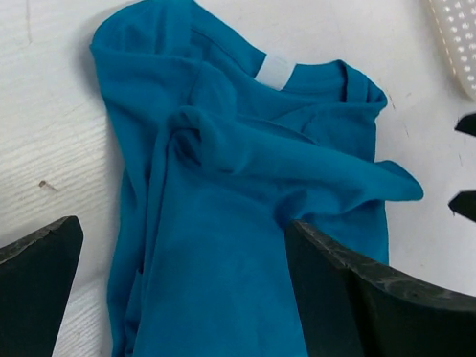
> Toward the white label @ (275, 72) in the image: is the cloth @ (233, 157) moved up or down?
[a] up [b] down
[a]
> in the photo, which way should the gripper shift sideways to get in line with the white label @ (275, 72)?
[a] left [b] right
[b]
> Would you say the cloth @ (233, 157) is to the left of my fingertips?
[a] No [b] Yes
[a]
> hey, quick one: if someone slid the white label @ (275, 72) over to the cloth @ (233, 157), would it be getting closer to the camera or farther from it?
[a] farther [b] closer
[b]
